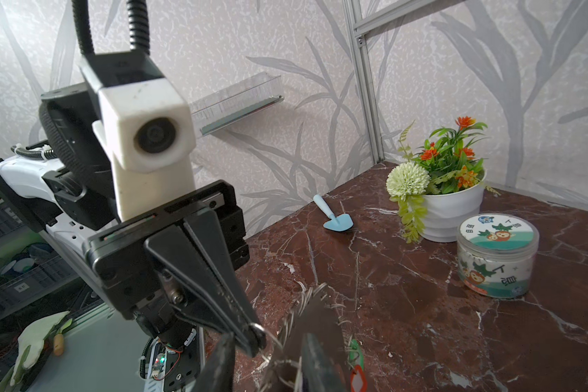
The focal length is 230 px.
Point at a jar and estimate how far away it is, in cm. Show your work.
Pixel: (496, 239)
Endpoints: (486, 295), (502, 214)
Size in pixels = √((502 - 486)² + (295 - 214)²) = 83 px
Real size ≈ 11.5 cm
Distance = focal length × real size / size in pixels = 230 × 11.5 / 83 = 31.9 cm
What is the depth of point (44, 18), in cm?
52.3
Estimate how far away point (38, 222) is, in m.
0.374
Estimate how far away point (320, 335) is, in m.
0.120
